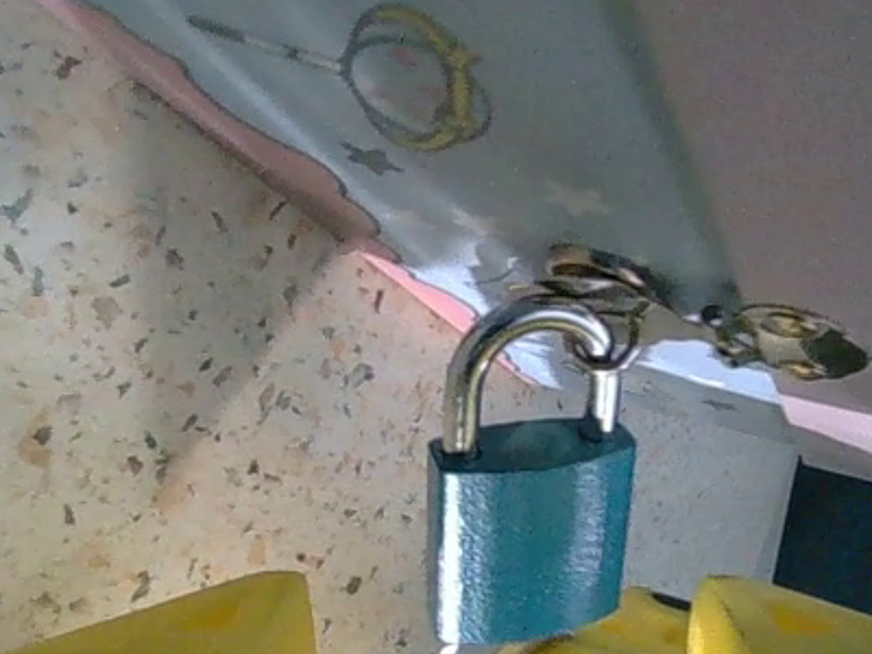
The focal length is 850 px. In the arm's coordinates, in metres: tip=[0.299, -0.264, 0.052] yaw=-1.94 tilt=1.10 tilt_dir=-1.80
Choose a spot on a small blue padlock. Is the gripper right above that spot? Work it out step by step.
Small blue padlock: at (528, 526)
Going straight down, the gripper lands at: (449, 599)
Error right in the image ≈ 0.007 m
Error up in the image ≈ 0.008 m
Image right, in the arm's axes = (cos(yaw), sin(yaw)) = (cos(-1.94), sin(-1.94)) = (-0.361, -0.933)
Image up, in the arm's axes = (-sin(yaw), cos(yaw)) = (0.933, -0.361)
Move = error right × image right + error up × image up = 0.007 × (-0.361, -0.933) + 0.008 × (0.933, -0.361) = (0.005, -0.009) m
Goal = tip + move = (0.299, -0.264) + (0.005, -0.009) = (0.304, -0.273) m
Distance to move = √(0.005² + (-0.009)²) = 0.010 m
Lined up (within 0.02 m)? 0.010 < 0.02, so yes
